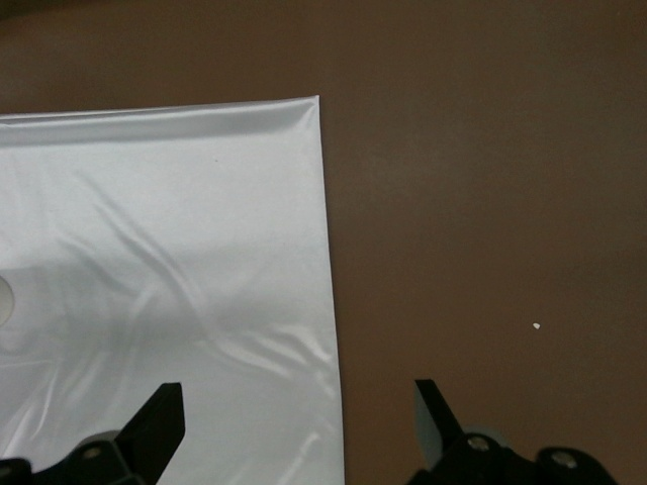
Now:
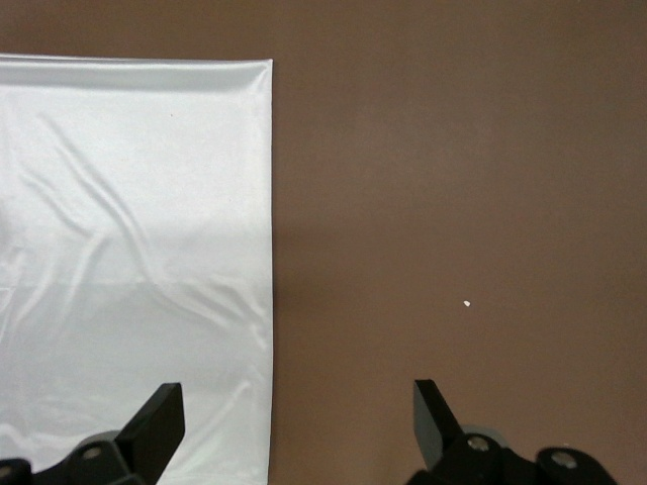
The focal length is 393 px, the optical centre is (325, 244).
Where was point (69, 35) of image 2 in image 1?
[104, 89]
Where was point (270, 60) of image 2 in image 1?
[317, 96]
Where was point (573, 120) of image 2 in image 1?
[625, 131]
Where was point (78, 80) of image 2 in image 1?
[115, 133]
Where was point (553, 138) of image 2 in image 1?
[607, 151]
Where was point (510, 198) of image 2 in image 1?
[569, 214]
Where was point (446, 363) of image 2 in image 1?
[522, 390]
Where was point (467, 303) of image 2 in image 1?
[537, 325]
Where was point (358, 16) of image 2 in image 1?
[401, 46]
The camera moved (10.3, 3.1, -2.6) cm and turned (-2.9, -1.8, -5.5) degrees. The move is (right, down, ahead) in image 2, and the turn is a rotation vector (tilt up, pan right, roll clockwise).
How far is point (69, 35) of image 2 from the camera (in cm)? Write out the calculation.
Same point in image 1: (104, 89)
Lens distortion: small
Corrected for the turn = (104, 89) rotated by (2.9, 1.8, 5.5) degrees = (132, 48)
Disparity in x = 132 - 69 = 63 px
Pixels from centre = 132 - 325 = -193 px
Depth = (focal length * move right - pixels from centre * move ahead) / disparity = (393 * 10.3 - (-193) * (-2.6)) / 63 = (4047.9 - 501.8) / 63 = 3546.1 / 63 = 56.3 cm
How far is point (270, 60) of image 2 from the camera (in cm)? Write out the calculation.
Same point in image 1: (317, 96)
Lens distortion: small
Corrected for the turn = (317, 96) rotated by (2.9, 1.8, 5.5) degrees = (345, 73)
Disparity in x = 345 - 270 = 75 px
Pixels from centre = 345 - 325 = 20 px
Depth = (focal length * move right - pixels from centre * move ahead) / disparity = (393 * 10.3 - 20 * (-2.6)) / 75 = (4047.9 - (-52)) / 75 = 4099.9 / 75 = 54.7 cm
